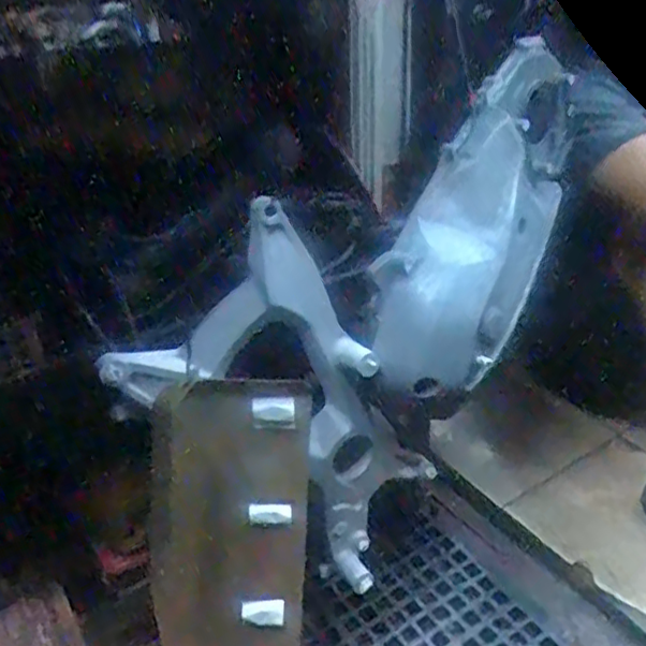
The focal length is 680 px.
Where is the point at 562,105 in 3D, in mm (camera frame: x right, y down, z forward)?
(274, -248, 781)

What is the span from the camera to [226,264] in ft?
2.31

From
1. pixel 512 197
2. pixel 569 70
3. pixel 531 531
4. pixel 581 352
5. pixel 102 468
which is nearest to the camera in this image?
pixel 102 468

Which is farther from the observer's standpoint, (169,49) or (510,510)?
(510,510)

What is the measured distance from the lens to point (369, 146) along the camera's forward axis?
939mm

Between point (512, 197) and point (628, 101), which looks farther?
point (628, 101)

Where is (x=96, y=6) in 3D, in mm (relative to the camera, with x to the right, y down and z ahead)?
(-129, -180, 390)

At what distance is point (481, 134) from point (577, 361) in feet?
1.72

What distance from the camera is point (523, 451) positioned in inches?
42.23

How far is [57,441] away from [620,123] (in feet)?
2.43

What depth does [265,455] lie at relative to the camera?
605mm

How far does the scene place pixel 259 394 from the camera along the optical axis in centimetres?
58.6

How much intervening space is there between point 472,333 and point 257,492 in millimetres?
256

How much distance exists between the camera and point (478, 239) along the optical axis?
2.232 feet

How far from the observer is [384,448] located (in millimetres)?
757

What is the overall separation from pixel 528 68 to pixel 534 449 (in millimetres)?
594

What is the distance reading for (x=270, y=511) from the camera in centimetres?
59.2

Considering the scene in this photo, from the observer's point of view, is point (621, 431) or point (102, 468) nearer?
point (102, 468)

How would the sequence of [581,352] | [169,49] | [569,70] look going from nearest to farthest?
[169,49] < [569,70] < [581,352]

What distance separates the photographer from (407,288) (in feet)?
2.15

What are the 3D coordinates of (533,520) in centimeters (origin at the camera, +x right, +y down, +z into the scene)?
(28.9, 27.2, 93.8)

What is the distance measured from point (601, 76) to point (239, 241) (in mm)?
467

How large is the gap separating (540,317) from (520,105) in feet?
1.40
